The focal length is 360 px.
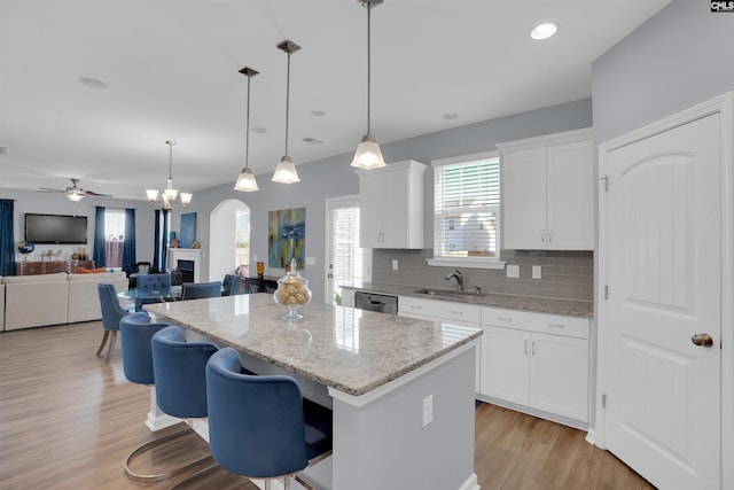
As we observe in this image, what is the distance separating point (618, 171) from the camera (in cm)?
240

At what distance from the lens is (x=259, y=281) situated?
619 cm

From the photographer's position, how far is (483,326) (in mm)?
3162

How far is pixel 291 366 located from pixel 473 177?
3120 millimetres

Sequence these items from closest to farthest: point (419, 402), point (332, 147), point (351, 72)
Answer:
point (419, 402)
point (351, 72)
point (332, 147)

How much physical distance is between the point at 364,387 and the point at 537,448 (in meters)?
2.00

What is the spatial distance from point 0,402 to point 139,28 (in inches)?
133

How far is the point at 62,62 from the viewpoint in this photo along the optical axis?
271 centimetres

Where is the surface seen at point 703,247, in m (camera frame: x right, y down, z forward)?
(1.70, 0.01, 1.84)

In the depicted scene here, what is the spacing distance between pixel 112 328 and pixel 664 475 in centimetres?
525

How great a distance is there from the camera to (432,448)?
169 centimetres

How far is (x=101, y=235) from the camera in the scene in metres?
10.7

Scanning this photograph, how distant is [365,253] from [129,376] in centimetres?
315

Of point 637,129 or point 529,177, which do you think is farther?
point 529,177

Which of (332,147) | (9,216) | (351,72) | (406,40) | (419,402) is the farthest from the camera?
(9,216)

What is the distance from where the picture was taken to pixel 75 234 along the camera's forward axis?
10164mm

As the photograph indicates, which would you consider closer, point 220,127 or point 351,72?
point 351,72

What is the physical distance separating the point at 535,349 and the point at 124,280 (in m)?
6.68

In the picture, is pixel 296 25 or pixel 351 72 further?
pixel 351 72

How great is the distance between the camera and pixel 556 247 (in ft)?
10.1

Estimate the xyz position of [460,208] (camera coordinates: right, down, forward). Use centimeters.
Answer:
(103, -40, 399)

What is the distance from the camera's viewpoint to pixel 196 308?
259 cm

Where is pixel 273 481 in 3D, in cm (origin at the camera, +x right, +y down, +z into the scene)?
(-50, 126, 194)
